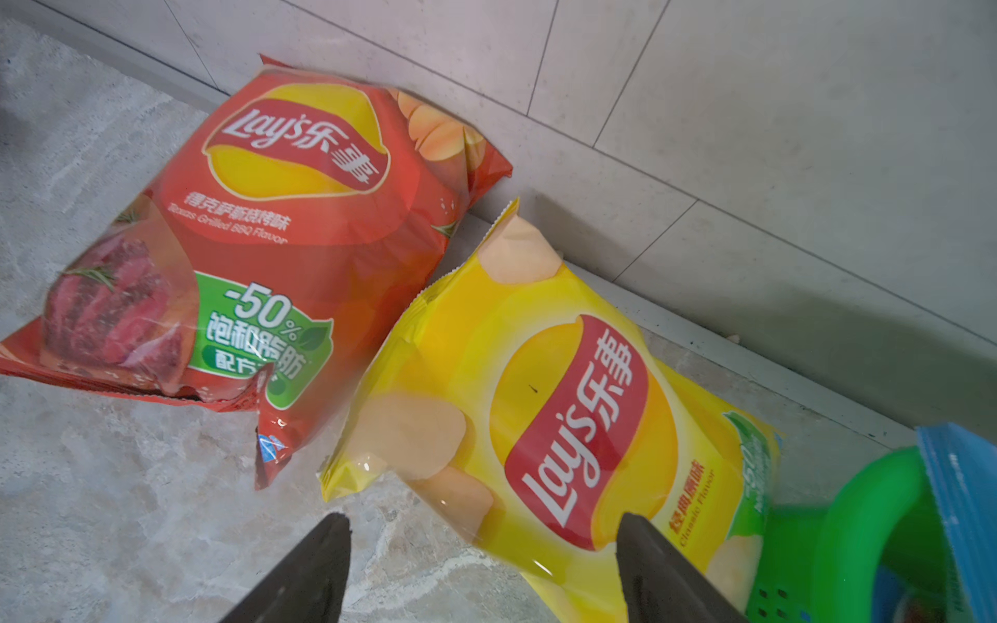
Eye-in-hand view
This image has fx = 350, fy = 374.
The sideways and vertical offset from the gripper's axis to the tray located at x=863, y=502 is 0.137 meters right and 0.022 meters down.
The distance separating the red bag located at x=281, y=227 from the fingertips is 0.128 meters.
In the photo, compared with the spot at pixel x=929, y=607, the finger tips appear higher.
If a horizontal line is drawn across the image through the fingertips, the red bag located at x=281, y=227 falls above it.
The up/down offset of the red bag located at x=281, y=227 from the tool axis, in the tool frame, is 0.059 meters up.
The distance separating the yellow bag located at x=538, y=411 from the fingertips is 0.049 meters.
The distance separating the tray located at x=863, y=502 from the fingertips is 0.141 meters.
